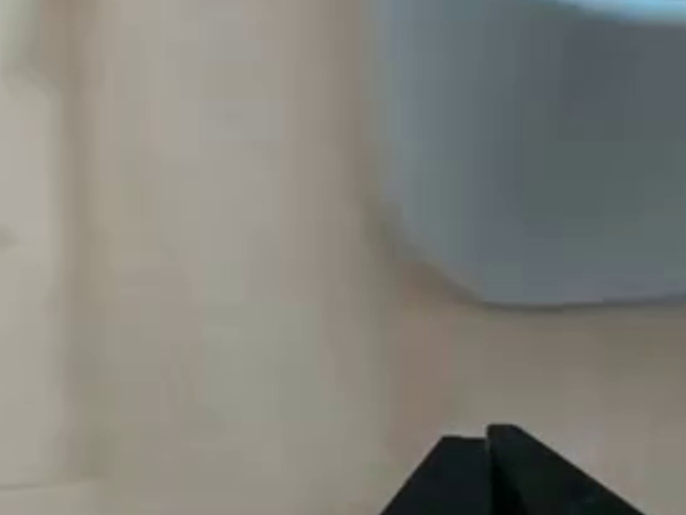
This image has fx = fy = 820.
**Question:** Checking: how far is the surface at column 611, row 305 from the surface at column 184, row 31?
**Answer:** Around 94 mm.

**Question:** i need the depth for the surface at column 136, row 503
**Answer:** Around 125 mm.

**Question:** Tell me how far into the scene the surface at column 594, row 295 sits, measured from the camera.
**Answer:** Around 130 mm.

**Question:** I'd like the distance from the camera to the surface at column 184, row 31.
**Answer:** Around 161 mm.

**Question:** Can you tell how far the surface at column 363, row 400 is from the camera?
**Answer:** Around 131 mm.

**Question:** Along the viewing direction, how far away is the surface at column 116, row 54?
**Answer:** Around 159 mm.

